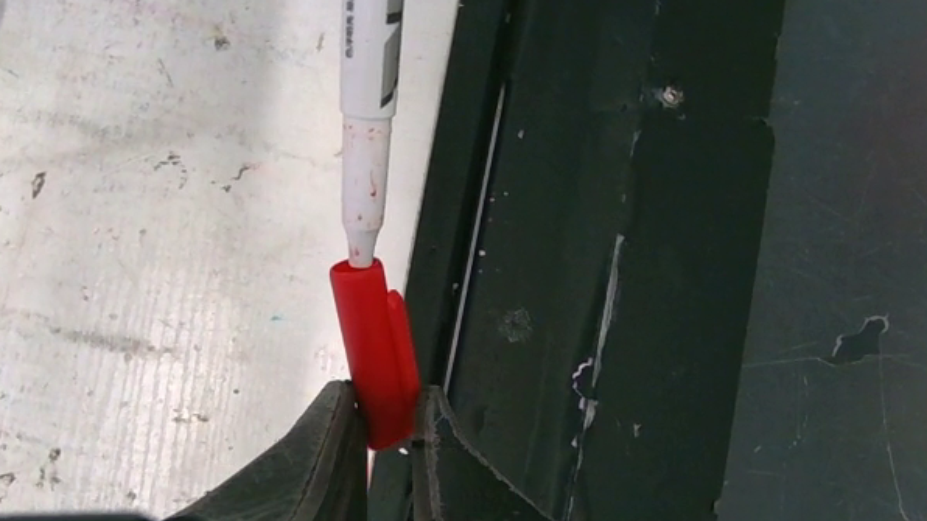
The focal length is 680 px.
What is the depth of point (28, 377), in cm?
26.8
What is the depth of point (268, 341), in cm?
28.3
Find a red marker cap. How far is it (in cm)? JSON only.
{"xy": [375, 347], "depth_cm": 13.5}
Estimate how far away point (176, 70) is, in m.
0.283
